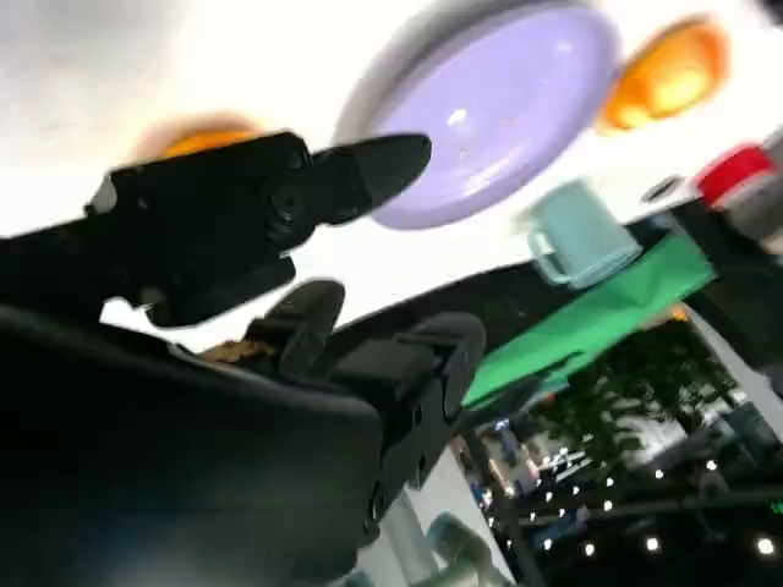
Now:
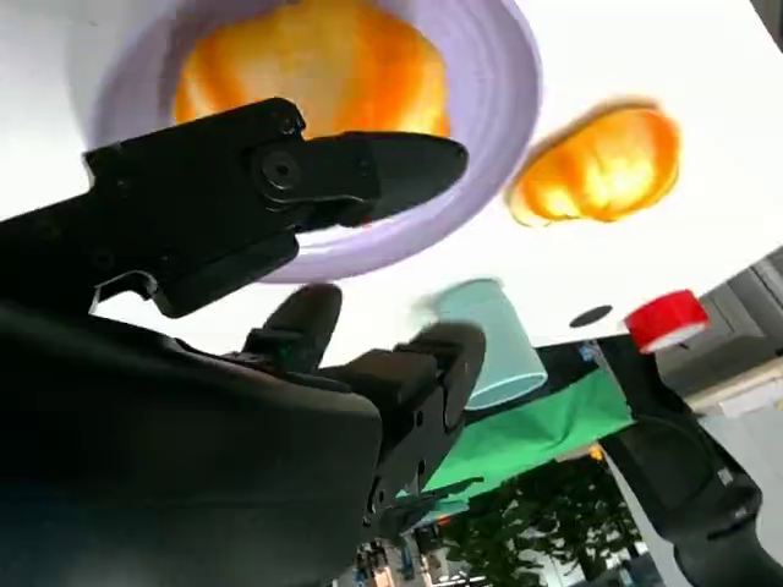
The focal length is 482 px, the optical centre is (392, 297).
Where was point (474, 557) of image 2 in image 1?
[574, 433]
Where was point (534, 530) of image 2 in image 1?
[627, 399]
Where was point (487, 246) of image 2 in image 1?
[575, 157]
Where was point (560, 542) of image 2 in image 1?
[654, 405]
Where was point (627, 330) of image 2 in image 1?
[695, 193]
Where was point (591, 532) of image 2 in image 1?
[683, 390]
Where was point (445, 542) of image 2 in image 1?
[544, 424]
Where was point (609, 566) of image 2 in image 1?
[708, 420]
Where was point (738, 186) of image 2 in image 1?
out of view
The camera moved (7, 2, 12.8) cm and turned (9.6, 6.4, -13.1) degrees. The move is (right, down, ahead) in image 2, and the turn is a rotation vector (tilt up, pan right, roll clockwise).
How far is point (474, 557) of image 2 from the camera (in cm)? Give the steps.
Same point in image 1: (574, 433)
Lens distortion: small
With the camera's turn undone = (574, 433) rotated by (-9.6, -6.4, 13.1) degrees = (480, 553)
Disparity in x = 480 − 474 = 6 px, too small to triangulate
Depth by eye ≈ 397.4 cm
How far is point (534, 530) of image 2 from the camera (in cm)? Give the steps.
Same point in image 1: (627, 399)
Lens distortion: small
With the camera's turn undone = (627, 399) rotated by (-9.6, -6.4, 13.1) degrees = (537, 526)
Disparity in y = 526 − 530 = -4 px, too small to triangulate
Depth by eye ≈ 397.3 cm
